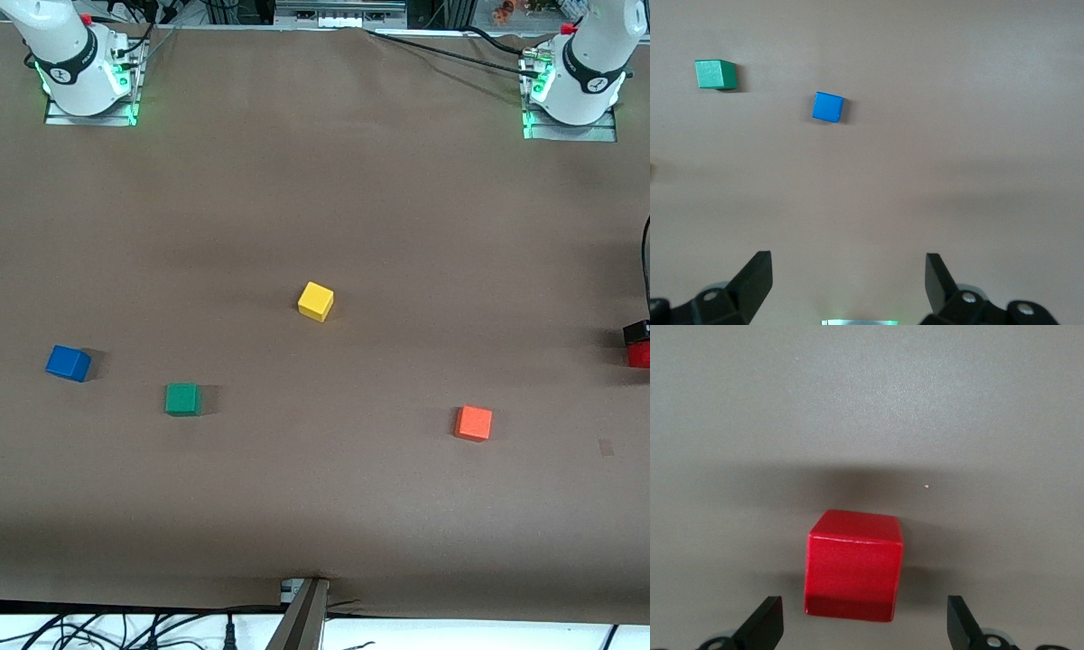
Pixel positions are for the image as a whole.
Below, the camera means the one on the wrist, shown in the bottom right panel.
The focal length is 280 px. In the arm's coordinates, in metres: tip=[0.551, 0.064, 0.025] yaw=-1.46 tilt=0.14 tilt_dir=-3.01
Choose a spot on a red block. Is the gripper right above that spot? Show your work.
Red block: at (853, 564)
Spot straight below the gripper: (865, 602)
Offset right in the image ≈ -0.005 m
Offset up in the image ≈ 0.030 m
Image right, in the arm's axes = (cos(yaw), sin(yaw)) = (cos(-1.46), sin(-1.46)) = (0.111, -0.994)
Image up, in the arm's axes = (-sin(yaw), cos(yaw)) = (0.994, 0.111)
Move = offset right * image right + offset up * image up = -0.005 * (0.111, -0.994) + 0.030 * (0.994, 0.111) = (0.029, 0.008) m
Goal = tip + move = (0.551, 0.064) + (0.029, 0.008) = (0.580, 0.072) m
Distance to move = sqrt(0.029^2 + 0.008^2) = 0.030 m
Lined up (within 0.02 m)? 0.030 >= 0.02, so no
